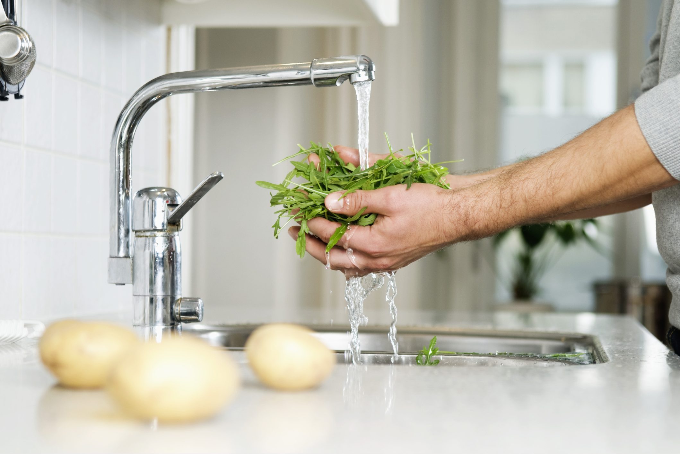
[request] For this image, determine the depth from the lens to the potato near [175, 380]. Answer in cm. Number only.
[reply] 72.3
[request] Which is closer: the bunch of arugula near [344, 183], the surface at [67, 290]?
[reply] bunch of arugula near [344, 183]
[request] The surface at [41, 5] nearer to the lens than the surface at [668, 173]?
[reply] No
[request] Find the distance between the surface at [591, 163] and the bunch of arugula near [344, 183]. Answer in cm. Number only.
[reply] 25.3
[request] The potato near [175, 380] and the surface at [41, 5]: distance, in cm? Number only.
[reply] 73.3
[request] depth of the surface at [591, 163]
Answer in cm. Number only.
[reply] 101.3
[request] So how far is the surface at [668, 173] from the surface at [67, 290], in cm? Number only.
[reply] 78.6
